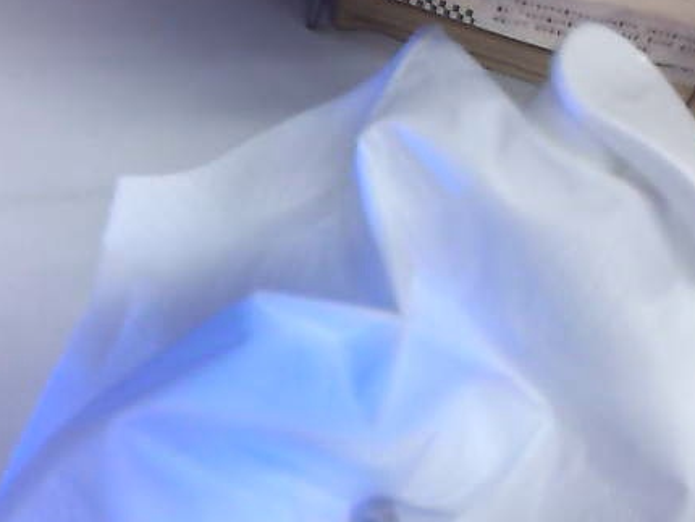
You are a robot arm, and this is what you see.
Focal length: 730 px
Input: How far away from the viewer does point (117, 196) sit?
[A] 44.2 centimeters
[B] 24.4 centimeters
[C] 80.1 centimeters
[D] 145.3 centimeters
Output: B
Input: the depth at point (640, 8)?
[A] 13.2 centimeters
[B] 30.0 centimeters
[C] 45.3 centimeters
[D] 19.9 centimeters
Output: B
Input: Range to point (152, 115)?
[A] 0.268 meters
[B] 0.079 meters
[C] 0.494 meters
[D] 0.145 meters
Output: A
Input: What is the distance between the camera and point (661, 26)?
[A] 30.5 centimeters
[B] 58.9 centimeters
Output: A
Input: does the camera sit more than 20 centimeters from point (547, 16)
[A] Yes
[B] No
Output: A
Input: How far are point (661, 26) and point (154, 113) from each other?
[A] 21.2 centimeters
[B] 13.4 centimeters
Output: A
